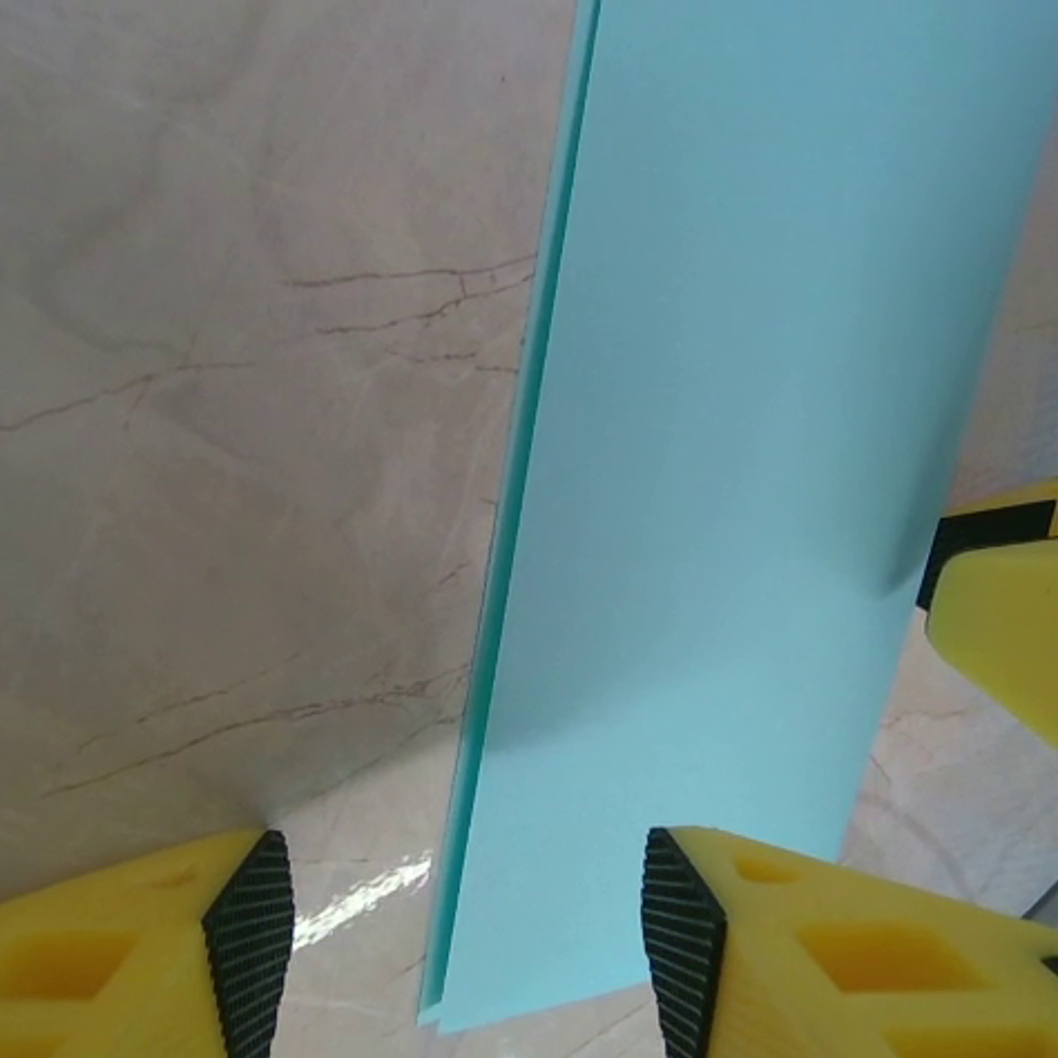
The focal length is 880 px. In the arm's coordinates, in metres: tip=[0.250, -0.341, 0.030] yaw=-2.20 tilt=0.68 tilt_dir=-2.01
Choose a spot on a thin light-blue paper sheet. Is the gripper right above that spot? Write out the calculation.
Thin light-blue paper sheet: at (789, 199)
Where the gripper would land: (397, 814)
Offset right in the image ≈ 0.060 m
Offset up in the image ≈ 0.069 m
Image right, in the arm's axes = (cos(yaw), sin(yaw)) = (cos(-2.20), sin(-2.20)) = (-0.589, -0.808)
Image up, in the arm's axes = (-sin(yaw), cos(yaw)) = (0.808, -0.589)
Move = offset right · image right + offset up · image up = 0.060 · (-0.589, -0.808) + 0.069 · (0.808, -0.589) = (0.020, -0.089) m
Target = tip + move = (0.250, -0.341) + (0.020, -0.089) = (0.270, -0.430) m
Length of the move = √(0.020² + (-0.089)²) = 0.091 m
Lined up (within 0.02 m)? 0.091 ≥ 0.02, so no
